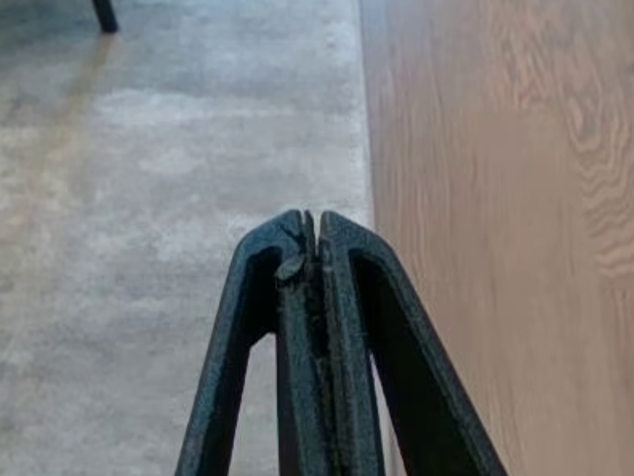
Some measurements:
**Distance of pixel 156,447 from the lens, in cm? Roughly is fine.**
114 centimetres

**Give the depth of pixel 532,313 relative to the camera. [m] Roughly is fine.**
1.26 metres

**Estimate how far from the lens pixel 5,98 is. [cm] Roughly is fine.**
151 centimetres

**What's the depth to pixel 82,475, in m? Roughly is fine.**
1.10 metres

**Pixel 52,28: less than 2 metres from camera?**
yep

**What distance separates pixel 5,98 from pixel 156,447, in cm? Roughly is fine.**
64 centimetres

